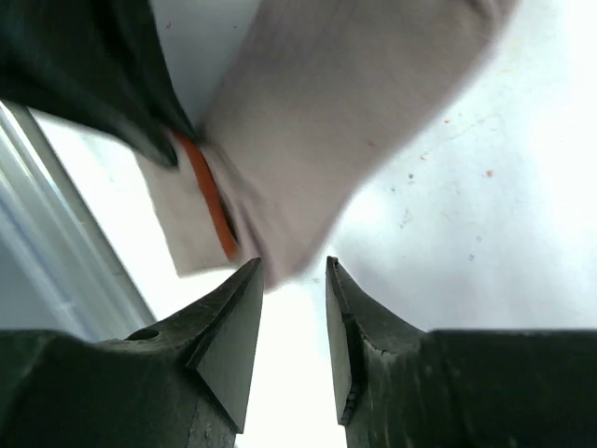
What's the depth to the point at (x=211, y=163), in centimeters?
18.9 centimeters
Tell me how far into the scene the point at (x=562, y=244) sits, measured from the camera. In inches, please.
6.0 inches
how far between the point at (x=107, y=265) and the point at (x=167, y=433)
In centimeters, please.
23.3 centimeters
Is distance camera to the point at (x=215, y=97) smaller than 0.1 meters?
no
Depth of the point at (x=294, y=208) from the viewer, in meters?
0.188 meters
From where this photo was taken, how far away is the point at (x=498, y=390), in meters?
0.031 meters
